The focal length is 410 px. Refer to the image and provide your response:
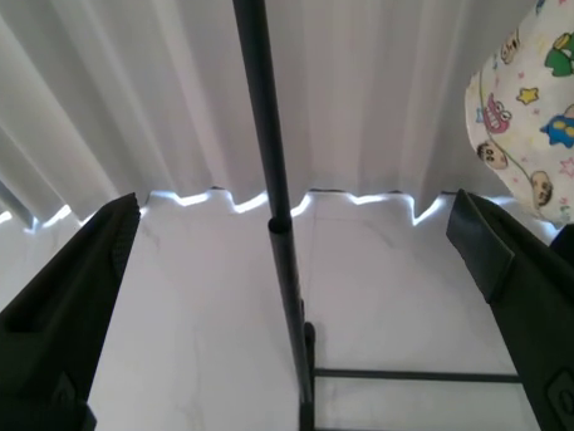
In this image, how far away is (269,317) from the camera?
3.804 ft

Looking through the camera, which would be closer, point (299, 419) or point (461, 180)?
point (299, 419)

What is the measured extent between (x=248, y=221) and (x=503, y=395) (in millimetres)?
850

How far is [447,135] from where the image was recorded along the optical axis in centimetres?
118.3

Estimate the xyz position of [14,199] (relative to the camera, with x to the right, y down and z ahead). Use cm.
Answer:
(-91.8, -5.5, 131.2)

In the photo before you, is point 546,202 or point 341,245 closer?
point 546,202

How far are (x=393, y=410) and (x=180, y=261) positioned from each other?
73.6 cm

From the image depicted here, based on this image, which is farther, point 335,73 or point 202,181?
point 202,181

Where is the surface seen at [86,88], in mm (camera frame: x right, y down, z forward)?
(-543, -343, 1066)

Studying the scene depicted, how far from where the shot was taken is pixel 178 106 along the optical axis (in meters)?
1.158

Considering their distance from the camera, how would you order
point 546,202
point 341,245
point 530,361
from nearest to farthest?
point 530,361, point 546,202, point 341,245

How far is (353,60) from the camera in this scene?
1029 mm

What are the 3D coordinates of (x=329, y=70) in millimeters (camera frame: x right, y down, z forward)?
(109, -373, 1061)

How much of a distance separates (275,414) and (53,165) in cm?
96.6

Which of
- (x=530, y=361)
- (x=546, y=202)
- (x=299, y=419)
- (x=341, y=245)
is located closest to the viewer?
(x=530, y=361)

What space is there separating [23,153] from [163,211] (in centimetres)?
46.5

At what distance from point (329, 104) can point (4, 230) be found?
120.4cm

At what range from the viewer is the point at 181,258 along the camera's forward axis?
1.292m

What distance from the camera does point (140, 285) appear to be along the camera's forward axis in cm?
123.8

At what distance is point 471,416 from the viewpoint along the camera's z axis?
0.979 m

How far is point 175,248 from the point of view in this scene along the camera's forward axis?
1.316 metres

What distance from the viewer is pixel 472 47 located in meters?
0.977

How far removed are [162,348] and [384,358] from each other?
60.1cm
